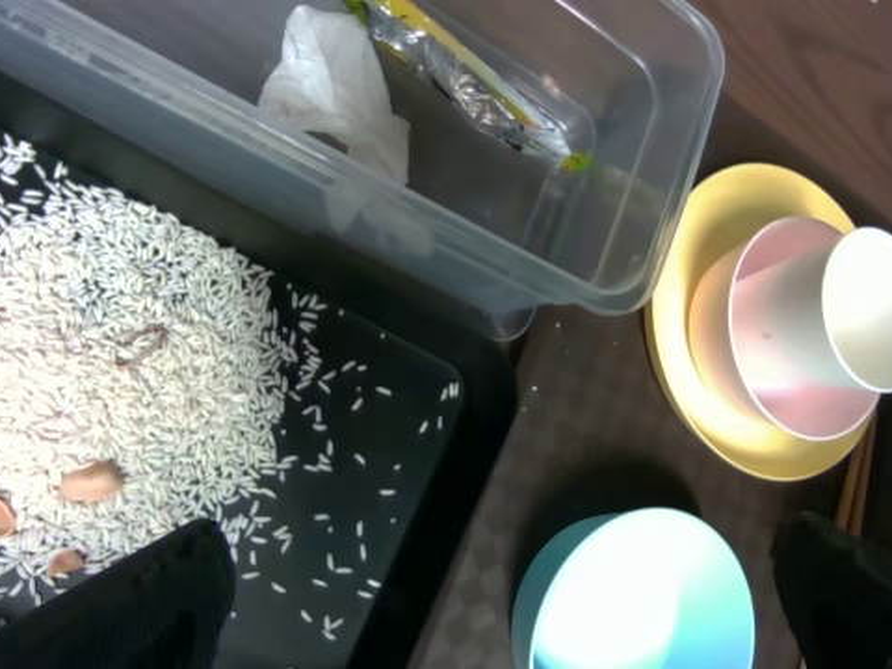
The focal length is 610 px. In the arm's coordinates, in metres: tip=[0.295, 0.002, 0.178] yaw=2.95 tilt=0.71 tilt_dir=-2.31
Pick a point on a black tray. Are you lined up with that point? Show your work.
Black tray: pixel (380, 327)
Where the gripper would land, going straight down: (320, 463)
Error right in the picture: about 0.024 m
Error up in the picture: about 0.062 m
Picture right, in the arm's axes = (cos(yaw), sin(yaw)) = (cos(2.95), sin(2.95)) = (-0.982, 0.190)
Picture up, in the arm's axes = (-sin(yaw), cos(yaw)) = (-0.190, -0.982)
Move = error right * picture right + error up * picture up = 0.024 * (-0.982, 0.190) + 0.062 * (-0.190, -0.982) = (-0.035, -0.056) m
New position = tip + move = (0.295, 0.002) + (-0.035, -0.056) = (0.260, -0.054) m
Distance to move = sqrt((-0.035)^2 + (-0.056)^2) = 0.066 m
Lined up (within 0.02 m)? 0.066 >= 0.02, so no
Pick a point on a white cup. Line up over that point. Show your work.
White cup: pixel (835, 307)
Where the gripper would land, going straight down: (320, 463)
Error right in the picture: about 0.228 m
Error up in the picture: about 0.077 m
Picture right, in the arm's axes = (cos(yaw), sin(yaw)) = (cos(2.95), sin(2.95)) = (-0.982, 0.190)
Picture up, in the arm's axes = (-sin(yaw), cos(yaw)) = (-0.190, -0.982)
Move = error right * picture right + error up * picture up = 0.228 * (-0.982, 0.190) + 0.077 * (-0.190, -0.982) = (-0.239, -0.032) m
New position = tip + move = (0.295, 0.002) + (-0.239, -0.032) = (0.056, -0.030) m
Distance to move = sqrt((-0.239)^2 + (-0.032)^2) = 0.241 m
Lined up to begin with (within 0.02 m)? 0.241 >= 0.02, so no
